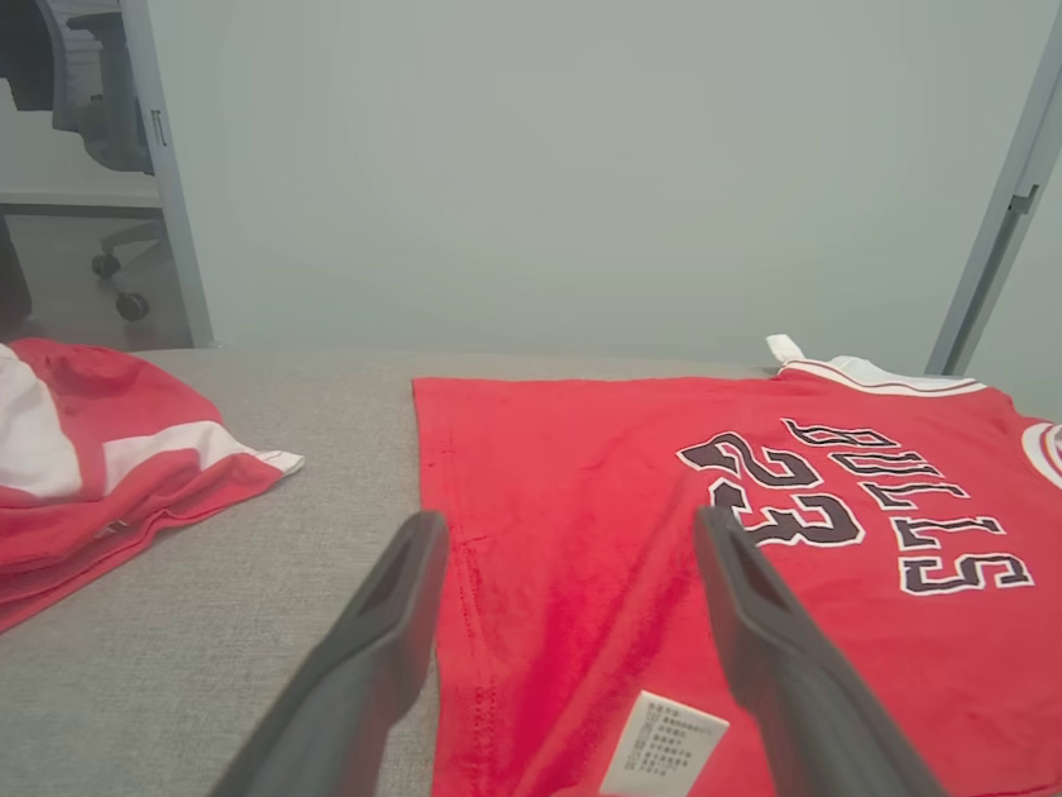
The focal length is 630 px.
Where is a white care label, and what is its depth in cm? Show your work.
Position in the image: (668, 735)
Opposite edges: (619, 738), (700, 772)
Span in pixels = √((700 − 619)² + (772 − 738)²) = 88 px
Physical span ≈ 2.4 cm
Distance from the camera = focal length × physical span ÷ span in pixels = 630 × 2.4 ÷ 88 = 17.2 cm
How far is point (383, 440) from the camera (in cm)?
34.3
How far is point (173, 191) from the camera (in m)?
0.678
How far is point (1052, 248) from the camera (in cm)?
78.0
